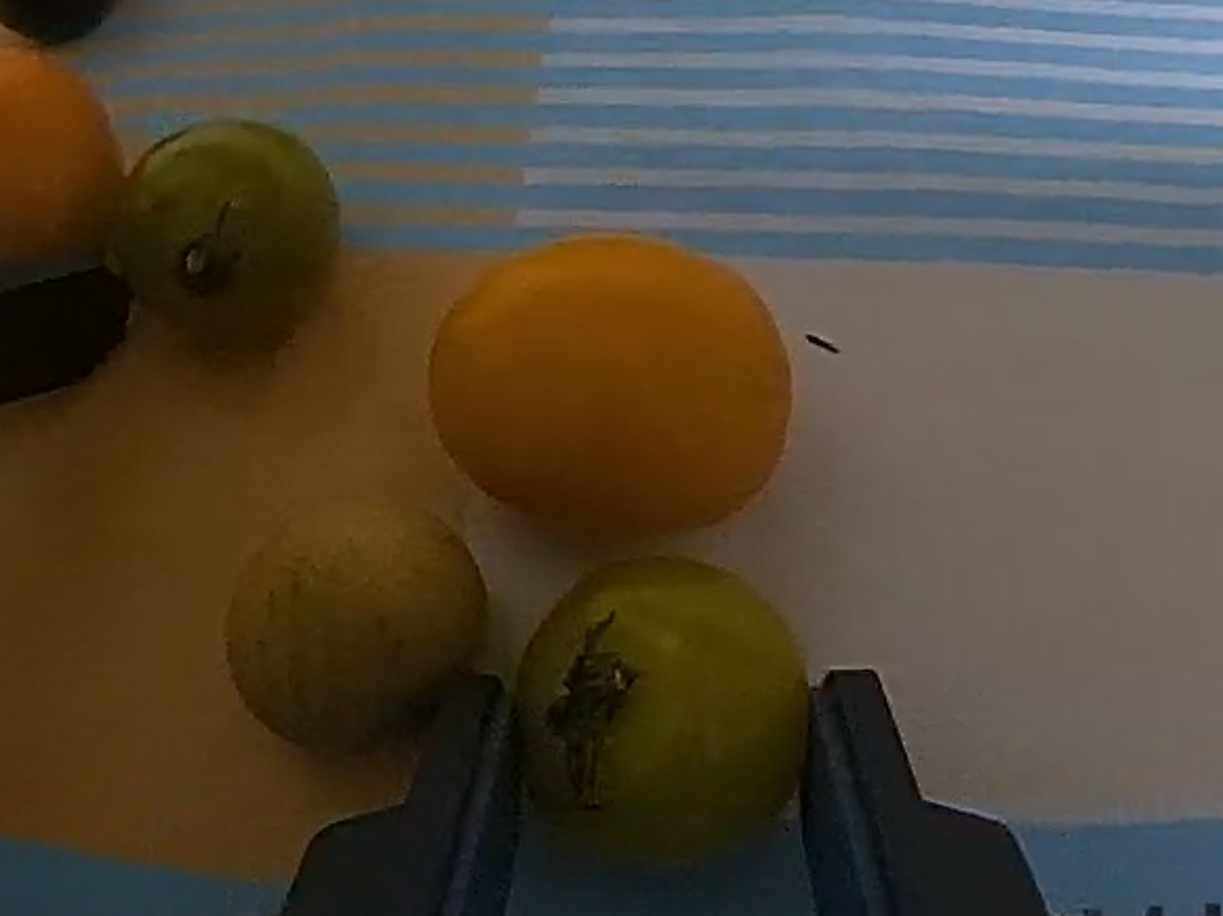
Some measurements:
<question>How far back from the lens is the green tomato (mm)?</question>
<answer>106 millimetres</answer>
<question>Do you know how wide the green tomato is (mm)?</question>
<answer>26 millimetres</answer>
